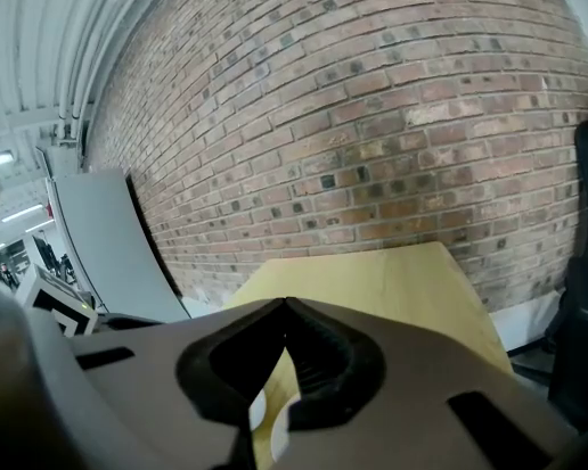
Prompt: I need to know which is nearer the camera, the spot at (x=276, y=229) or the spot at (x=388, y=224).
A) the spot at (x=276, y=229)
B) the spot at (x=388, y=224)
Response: B)

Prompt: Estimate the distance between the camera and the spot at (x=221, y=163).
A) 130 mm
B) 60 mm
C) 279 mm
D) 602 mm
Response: D)

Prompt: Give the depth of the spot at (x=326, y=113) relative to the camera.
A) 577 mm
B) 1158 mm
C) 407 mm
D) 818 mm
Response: C)

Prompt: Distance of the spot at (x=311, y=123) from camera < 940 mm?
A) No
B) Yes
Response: B)

